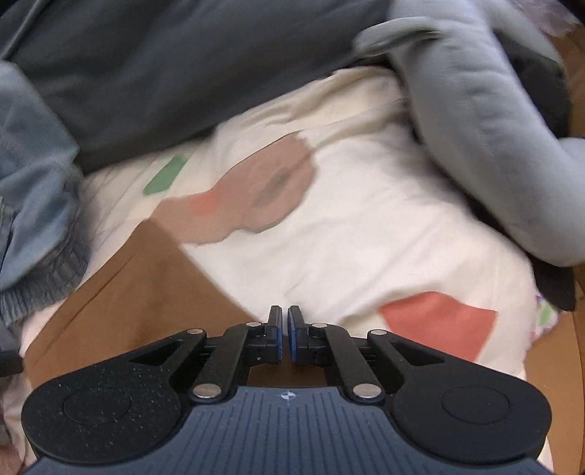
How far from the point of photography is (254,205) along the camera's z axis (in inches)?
8.04

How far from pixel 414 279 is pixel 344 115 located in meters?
0.144

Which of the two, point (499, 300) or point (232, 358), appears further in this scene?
point (499, 300)

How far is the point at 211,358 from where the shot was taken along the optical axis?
0.071m

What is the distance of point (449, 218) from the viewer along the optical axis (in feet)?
0.525

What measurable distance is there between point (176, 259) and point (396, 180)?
17.5 cm

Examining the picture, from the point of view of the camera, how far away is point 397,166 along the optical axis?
0.191m

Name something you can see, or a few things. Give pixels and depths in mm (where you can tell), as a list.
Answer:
- dark grey garment [182, 54]: 167 mm
- white cloth [365, 226]: 167 mm
- jeans [33, 205]

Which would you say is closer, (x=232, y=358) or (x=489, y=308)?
(x=232, y=358)

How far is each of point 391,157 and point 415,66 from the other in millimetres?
80

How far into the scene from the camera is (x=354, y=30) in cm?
16.1

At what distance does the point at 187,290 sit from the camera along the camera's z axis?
17.9 centimetres

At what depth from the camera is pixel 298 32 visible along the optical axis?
15.8 centimetres

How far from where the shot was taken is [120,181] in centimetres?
25.6

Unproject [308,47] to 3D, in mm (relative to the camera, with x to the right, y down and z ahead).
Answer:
(13, -155, 168)

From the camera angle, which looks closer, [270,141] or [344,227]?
[344,227]

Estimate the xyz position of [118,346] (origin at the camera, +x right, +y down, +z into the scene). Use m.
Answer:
(-0.123, 0.070, 0.156)
